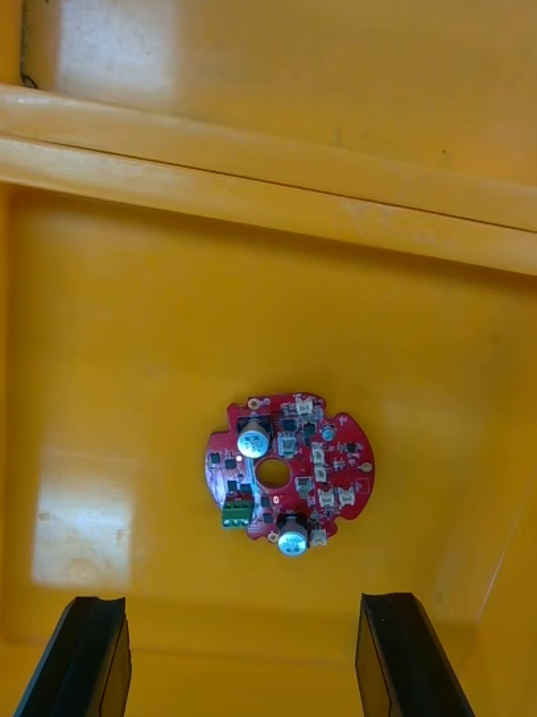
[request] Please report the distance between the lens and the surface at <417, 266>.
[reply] The surface at <417, 266> sits 26.1 centimeters from the camera.
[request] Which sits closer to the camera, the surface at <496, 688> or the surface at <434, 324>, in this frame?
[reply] Of the surface at <496, 688> and the surface at <434, 324>, the one in front from the camera's view is the surface at <434, 324>.
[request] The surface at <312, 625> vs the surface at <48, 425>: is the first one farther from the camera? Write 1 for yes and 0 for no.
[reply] 1
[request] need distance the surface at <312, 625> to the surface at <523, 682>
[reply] The actual distance between the surface at <312, 625> and the surface at <523, 682> is close to 12.4 centimeters.
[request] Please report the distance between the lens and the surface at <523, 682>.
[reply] The camera sees the surface at <523, 682> at a depth of 29.7 centimeters.
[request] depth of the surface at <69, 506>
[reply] In this image, the depth of the surface at <69, 506> is roughly 28.7 centimeters.
